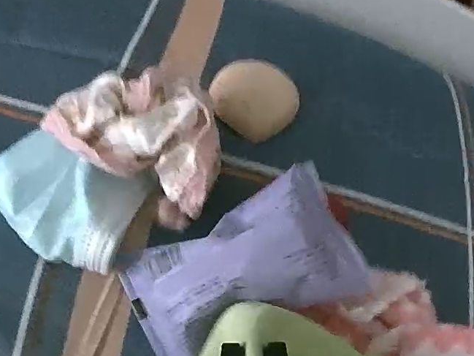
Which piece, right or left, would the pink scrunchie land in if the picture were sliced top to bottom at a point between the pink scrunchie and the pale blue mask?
right

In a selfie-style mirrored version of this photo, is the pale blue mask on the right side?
yes

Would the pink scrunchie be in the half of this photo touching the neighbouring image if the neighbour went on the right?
no

